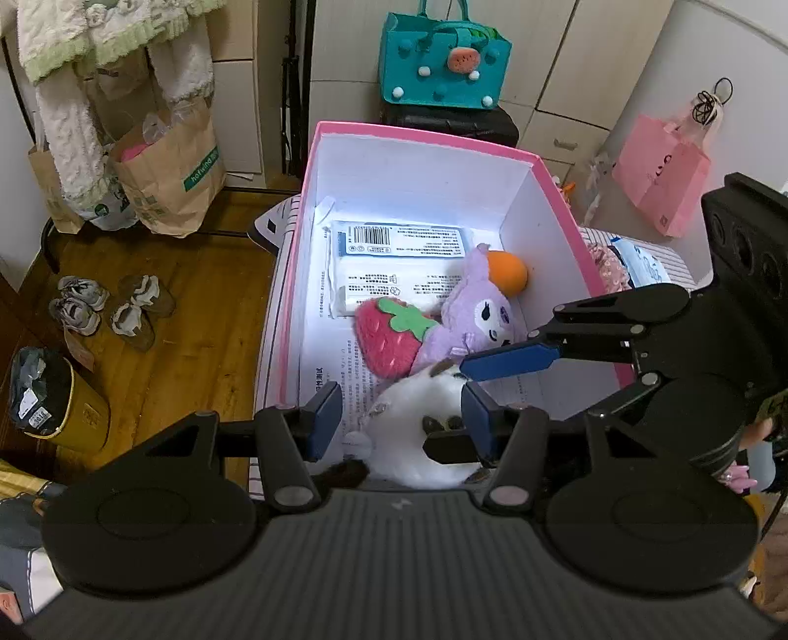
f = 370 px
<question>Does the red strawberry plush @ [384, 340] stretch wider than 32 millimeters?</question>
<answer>Yep.</answer>
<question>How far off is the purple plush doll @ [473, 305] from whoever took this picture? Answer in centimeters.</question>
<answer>About 27.0 centimeters.</answer>
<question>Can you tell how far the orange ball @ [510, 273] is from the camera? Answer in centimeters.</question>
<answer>About 32.6 centimeters.</answer>
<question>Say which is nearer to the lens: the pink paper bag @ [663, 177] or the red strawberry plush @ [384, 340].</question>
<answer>The red strawberry plush.</answer>
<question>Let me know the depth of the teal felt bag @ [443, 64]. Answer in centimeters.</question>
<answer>About 71.0 centimeters.</answer>
